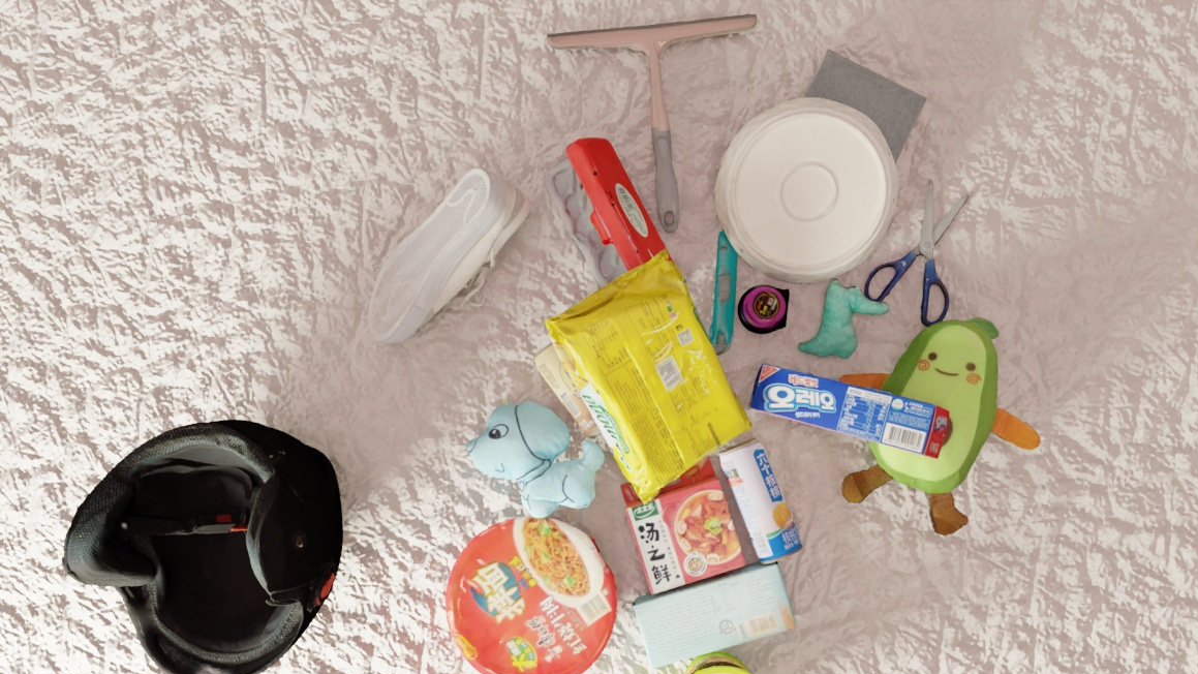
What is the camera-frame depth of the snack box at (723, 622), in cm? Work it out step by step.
Opposite edges: (640, 634), (787, 593)
Actual size across the line of sight ≈ 17.3 cm
Size in the image = √((787 − 640)² + (634 − 593)²) = 153 px
Focal length ≈ 950 px
Depth = focal length × actual size ÷ size in the image = 950 × 17.3 ÷ 153 = 107.4 cm
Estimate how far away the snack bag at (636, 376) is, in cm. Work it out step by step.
Opposite edges: (605, 286), (698, 463)
Actual size across the line of sight ≈ 21.5 cm
Size in the image = √((698 − 605)² + (463 − 286)²) = 200 px
Depth = focal length × actual size ÷ size in the image = 950 × 21.5 ÷ 200 = 102.1 cm
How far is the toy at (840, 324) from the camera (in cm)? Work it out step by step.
Opposite edges: (856, 287), (821, 357)
Actual size across the line of sight ≈ 9.0 cm
Size in the image = √((856 − 821)² + (357 − 287)²) = 78 px
Depth = focal length × actual size ÷ size in the image = 950 × 9.0 ÷ 78 = 109.6 cm
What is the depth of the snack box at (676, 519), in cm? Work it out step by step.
Opposite edges: (627, 483), (661, 593)
Actual size across the line of sight ≈ 13.1 cm
Size in the image = √((661 − 627)² + (593 − 483)²) = 115 px
Depth = focal length × actual size ÷ size in the image = 950 × 13.1 ÷ 115 = 108.2 cm
